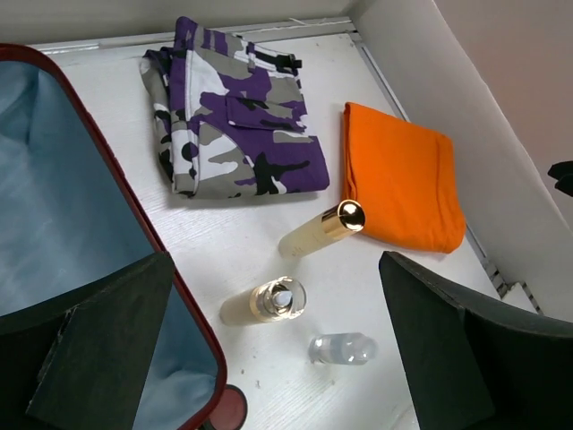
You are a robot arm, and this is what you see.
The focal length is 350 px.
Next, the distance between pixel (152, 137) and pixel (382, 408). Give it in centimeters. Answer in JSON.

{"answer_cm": 54.2}

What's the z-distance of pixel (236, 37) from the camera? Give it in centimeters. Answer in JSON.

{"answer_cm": 58.7}

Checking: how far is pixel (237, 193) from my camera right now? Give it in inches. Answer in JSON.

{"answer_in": 20.0}

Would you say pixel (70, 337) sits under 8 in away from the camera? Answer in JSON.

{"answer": true}

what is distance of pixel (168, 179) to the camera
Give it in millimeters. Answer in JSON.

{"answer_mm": 501}

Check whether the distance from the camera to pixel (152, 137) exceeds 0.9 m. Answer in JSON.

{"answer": false}

